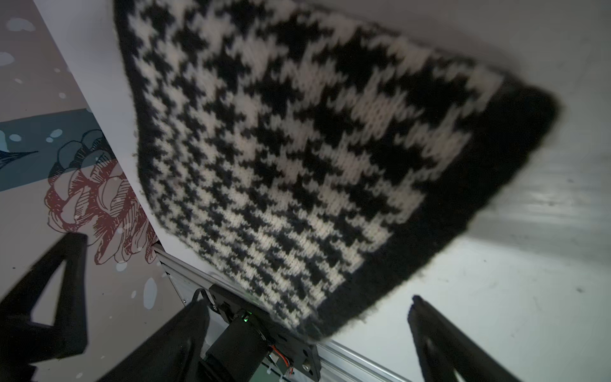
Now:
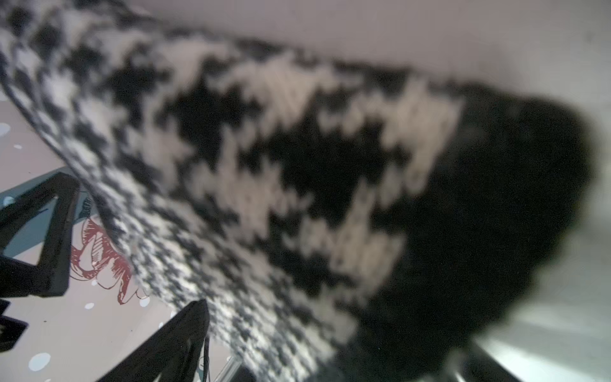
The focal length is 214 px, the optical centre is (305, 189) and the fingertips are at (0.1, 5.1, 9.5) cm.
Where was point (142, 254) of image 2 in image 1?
[183, 191]
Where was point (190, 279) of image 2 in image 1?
[241, 209]
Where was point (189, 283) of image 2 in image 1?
[236, 215]
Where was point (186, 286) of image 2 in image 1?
[229, 220]
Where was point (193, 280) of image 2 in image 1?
[242, 211]
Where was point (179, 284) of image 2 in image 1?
[221, 218]
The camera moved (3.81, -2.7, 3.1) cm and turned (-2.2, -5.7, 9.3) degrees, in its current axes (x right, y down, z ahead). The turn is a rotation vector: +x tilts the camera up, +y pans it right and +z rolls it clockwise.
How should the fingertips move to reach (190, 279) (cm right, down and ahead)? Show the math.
In image 1: (241, 209)
Lens distortion: small
Corrected for the turn = (241, 209) rotated by (2.2, 5.7, -9.3) degrees = (267, 208)
Disparity in x = 267 − 190 = 77 px
Pixels from centre = 267 − 305 = -38 px
Depth = (focal length × move right − pixels from centre × move ahead) ÷ disparity = (214 × 3.81 − (-38) × 3.1) ÷ 77 = (815.34 − (-117.8)) ÷ 77 = 933.14 ÷ 77 = 12.1 cm
Right of the camera ≈ -6.5 cm
Down from the camera ≈ 4.7 cm
From the fingertips = (right, down, depth) − fingertips = (-6.5, 4.7, 12.1) − (0.1, 5.1, 9.5) = (-6.6, -0.4, 2.6) cm
Between the fingers? no
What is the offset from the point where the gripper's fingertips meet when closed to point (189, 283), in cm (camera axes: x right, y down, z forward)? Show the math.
In image 1: (236, 215)
Lens distortion: small
Corrected for the turn = (236, 215) rotated by (2.2, 5.7, -9.3) degrees = (263, 215)
Disparity in x = 263 − 189 = 74 px
Pixels from centre = 263 − 305 = -42 px
Depth = (focal length × move right − pixels from centre × move ahead) ÷ disparity = (214 × 3.81 − (-42) × 3.1) ÷ 74 = (815.34 − (-130.2)) ÷ 74 = 945.54 ÷ 74 = 12.8 cm
Right of the camera ≈ -6.9 cm
Down from the camera ≈ 5.3 cm
From the fingertips = (right, down, depth) − fingertips = (-6.9, 5.3, 12.8) − (0.1, 5.1, 9.5) = (-7.0, 0.2, 3.3) cm
Between the fingers? no
